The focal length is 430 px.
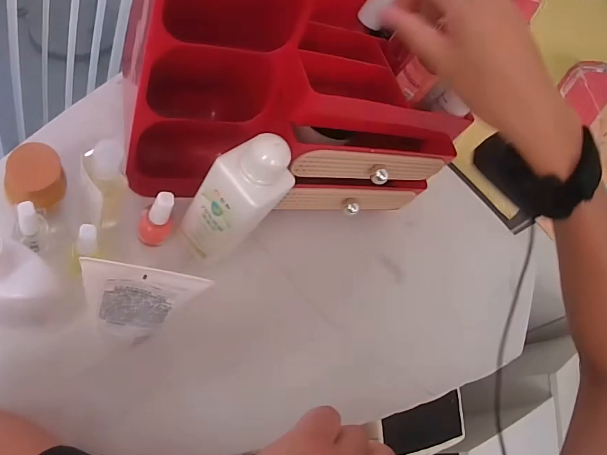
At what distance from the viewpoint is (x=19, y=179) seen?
0.974 feet

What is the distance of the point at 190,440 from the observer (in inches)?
13.02

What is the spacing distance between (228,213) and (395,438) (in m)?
0.50

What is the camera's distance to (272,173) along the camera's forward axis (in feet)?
1.01

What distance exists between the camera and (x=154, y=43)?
285 mm

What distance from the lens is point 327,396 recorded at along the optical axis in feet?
1.38

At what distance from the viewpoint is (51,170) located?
12.14 inches

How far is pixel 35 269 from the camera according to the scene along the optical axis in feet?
0.71

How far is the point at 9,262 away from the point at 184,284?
0.349 ft

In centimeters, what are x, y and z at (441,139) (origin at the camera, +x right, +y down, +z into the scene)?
(16.5, -9.8, 47.6)

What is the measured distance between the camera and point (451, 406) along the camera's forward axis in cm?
68.5

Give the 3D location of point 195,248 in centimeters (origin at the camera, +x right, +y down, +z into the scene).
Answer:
(-10.1, 2.0, 39.2)

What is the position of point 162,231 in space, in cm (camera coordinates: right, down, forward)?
(-13.0, 0.4, 38.0)

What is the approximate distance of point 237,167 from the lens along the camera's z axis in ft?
1.00
